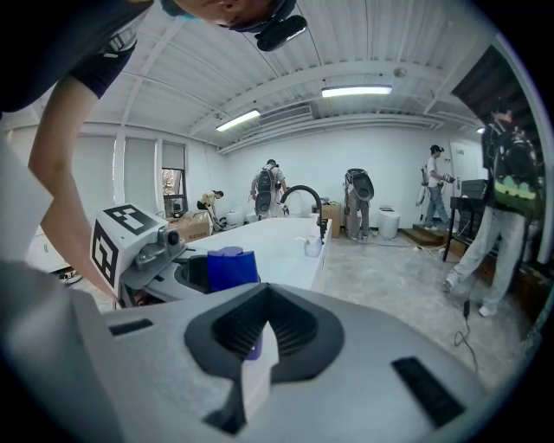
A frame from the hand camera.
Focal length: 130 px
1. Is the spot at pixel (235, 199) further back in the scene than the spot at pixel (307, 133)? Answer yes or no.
yes
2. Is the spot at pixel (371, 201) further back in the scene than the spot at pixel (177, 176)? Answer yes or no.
no
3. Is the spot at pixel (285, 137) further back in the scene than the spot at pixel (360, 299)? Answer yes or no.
yes
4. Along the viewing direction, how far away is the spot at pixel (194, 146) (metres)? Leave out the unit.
3.26
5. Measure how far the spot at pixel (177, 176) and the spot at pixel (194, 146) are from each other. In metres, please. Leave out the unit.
1.01
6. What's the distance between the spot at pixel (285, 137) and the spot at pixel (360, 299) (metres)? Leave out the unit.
3.72
